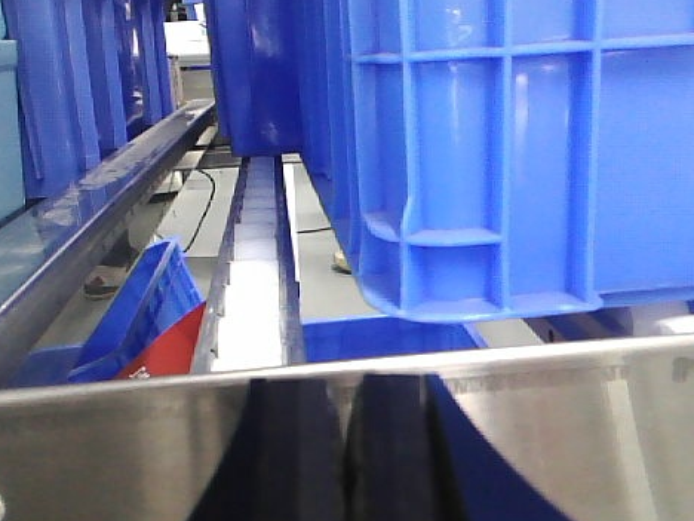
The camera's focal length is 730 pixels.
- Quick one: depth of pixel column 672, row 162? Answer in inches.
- around 9.3 in
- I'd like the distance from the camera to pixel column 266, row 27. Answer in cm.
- around 60.2 cm
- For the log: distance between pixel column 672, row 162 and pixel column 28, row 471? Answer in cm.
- around 20.3 cm
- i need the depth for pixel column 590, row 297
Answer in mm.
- around 237 mm
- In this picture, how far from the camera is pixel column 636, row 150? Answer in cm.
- around 23.3 cm
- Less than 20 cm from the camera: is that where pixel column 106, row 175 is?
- no
